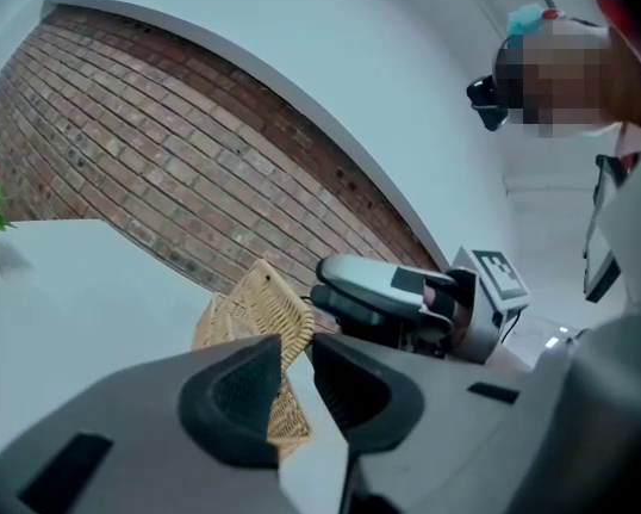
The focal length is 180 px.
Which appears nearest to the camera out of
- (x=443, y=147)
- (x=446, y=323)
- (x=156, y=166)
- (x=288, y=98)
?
(x=446, y=323)

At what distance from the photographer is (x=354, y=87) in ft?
1.55

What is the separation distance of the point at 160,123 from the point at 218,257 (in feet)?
1.58

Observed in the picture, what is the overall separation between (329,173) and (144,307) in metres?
0.67

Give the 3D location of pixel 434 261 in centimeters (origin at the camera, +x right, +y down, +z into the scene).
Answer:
(70.1, 3.5, 103.5)

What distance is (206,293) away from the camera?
0.48 metres

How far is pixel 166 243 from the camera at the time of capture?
42.3cm

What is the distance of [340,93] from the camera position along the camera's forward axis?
1.483 feet

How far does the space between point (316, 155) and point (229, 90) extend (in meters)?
0.39

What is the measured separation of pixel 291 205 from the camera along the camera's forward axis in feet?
1.92

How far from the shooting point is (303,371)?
1.434ft

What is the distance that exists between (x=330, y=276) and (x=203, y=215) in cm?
51.4

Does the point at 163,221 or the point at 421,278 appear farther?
the point at 163,221

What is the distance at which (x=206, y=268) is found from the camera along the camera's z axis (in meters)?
0.49

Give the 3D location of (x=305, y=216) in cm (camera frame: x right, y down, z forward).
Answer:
(-5.1, -14.2, 61.6)

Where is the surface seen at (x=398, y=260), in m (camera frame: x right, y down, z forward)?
(0.388, 0.020, 0.873)

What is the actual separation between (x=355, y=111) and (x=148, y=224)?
74.8cm

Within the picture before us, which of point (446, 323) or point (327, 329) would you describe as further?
point (327, 329)

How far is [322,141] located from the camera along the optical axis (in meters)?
0.59

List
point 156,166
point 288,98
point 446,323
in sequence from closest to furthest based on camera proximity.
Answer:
point 446,323 < point 156,166 < point 288,98

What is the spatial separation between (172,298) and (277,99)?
0.70 meters

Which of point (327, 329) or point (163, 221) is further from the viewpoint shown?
point (327, 329)

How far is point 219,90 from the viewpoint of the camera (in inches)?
15.65
